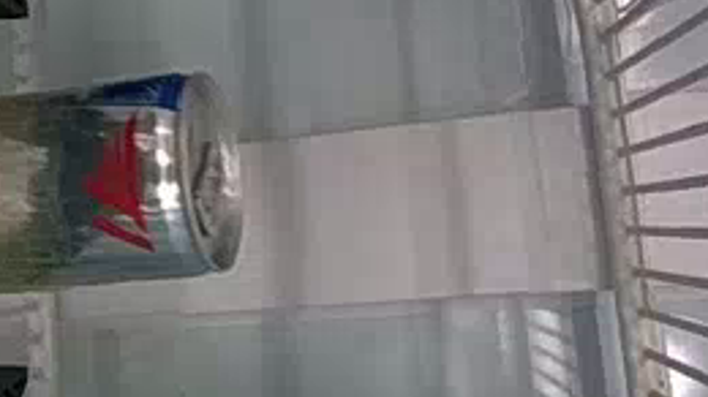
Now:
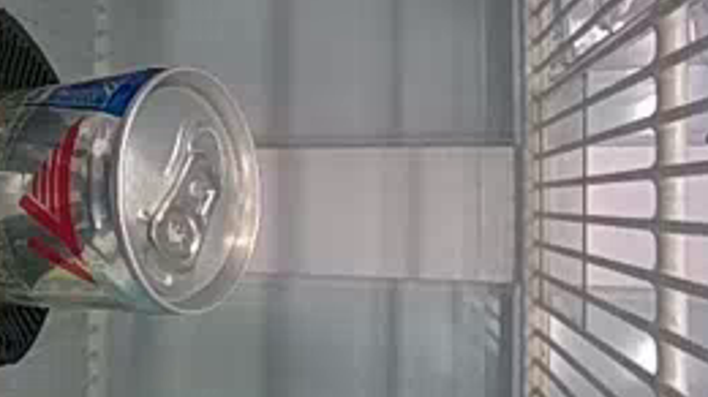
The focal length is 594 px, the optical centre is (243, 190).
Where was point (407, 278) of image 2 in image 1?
[451, 298]
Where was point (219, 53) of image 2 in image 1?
[173, 31]
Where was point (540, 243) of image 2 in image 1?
[635, 229]
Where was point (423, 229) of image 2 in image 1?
[468, 229]
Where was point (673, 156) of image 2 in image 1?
out of view
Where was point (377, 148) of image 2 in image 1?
[392, 127]
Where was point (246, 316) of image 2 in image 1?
[240, 371]
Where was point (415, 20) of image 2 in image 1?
out of view
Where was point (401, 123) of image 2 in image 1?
[416, 91]
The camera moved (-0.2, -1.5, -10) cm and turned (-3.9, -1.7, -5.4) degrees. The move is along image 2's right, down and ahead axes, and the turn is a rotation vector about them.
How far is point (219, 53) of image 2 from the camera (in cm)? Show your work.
Same point in image 1: (173, 31)
Lens distortion: small
Without the rotation = (173, 31) rotated by (3.9, 1.7, 5.4) degrees = (207, -18)
Shift in y = -18 − 53 = -71 px
Pixels from centre = -18 − 190 = -208 px
Depth = (focal length × move down − pixels from centre × move ahead) / shift = (594 × (-1.5) − (-208) × (-10)) / (-71) = (-891 − 2080) / (-71) = -2971 / (-71) = 41.8 cm
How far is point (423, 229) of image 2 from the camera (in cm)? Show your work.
Same point in image 1: (468, 229)
Lens distortion: small
Without the rotation = (468, 229) rotated by (3.9, 1.7, 5.4) degrees = (485, 211)
Shift in x = 485 − 423 = 62 px
Pixels from centre = 485 − 243 = 242 px
Depth = (focal length × move right − pixels from centre × move ahead) / shift = (594 × (-0.2) − 242 × (-10)) / 62 = (-118.8 − (-2420)) / 62 = 2301.2 / 62 = 37.1 cm
